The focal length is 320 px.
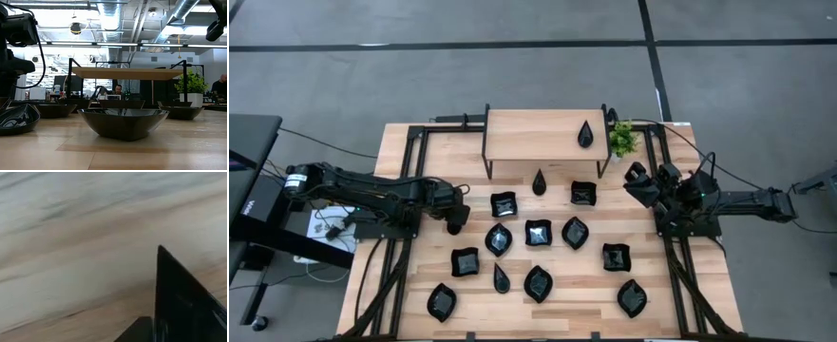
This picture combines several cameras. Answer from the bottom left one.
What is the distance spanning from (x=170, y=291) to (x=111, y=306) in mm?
22

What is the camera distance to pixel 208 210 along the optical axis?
109mm

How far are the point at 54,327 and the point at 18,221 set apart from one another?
0.037 m

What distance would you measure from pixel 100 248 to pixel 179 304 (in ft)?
0.104

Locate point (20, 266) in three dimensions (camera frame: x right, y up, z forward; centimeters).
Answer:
(-3.0, -0.3, 10.8)

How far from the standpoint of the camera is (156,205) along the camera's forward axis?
10.7cm

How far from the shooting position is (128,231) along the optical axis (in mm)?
108

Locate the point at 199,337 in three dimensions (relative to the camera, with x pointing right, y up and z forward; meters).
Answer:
(0.025, -0.024, 0.092)

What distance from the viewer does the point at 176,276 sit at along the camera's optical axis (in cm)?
10.8

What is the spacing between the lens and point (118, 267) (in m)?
0.110

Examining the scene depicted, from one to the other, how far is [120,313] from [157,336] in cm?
1.7

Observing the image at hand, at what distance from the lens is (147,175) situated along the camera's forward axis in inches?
4.16

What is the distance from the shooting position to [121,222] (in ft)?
0.353

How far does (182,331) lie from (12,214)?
0.212 ft

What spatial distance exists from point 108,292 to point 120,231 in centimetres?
2.1

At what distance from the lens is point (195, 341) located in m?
0.096

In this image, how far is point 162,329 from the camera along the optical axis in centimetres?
10.3

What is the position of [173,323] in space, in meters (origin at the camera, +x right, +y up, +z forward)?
(0.019, -0.021, 0.102)
